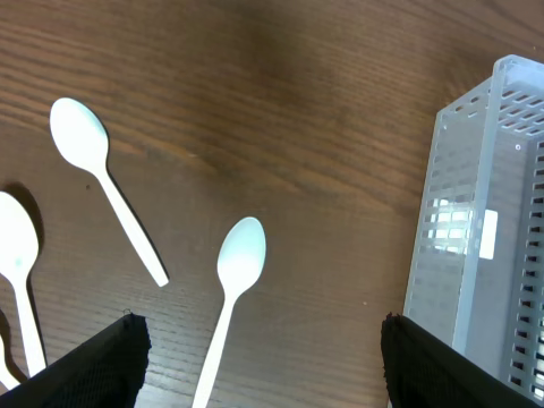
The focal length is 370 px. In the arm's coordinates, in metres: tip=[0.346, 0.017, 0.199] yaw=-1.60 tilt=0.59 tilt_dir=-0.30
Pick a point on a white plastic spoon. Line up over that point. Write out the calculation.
White plastic spoon: at (241, 255)
Where the gripper would land: (213, 272)
Error right in the picture ≈ 0.023 m
Error up in the picture ≈ 0.014 m
Picture right, in the arm's axes = (cos(yaw), sin(yaw)) = (cos(-1.60), sin(-1.60)) = (-0.029, -1.000)
Picture up, in the arm's axes = (-sin(yaw), cos(yaw)) = (1.000, -0.029)
Move = error right * picture right + error up * picture up = 0.023 * (-0.029, -1.000) + 0.014 * (1.000, -0.029) = (0.013, -0.023) m
New position = tip + move = (0.346, 0.017) + (0.013, -0.023) = (0.359, -0.006) m
Length of the move = sqrt(0.013^2 + (-0.023)^2) = 0.026 m
Already lined up (within 0.02 m)? 0.026 >= 0.02, so no
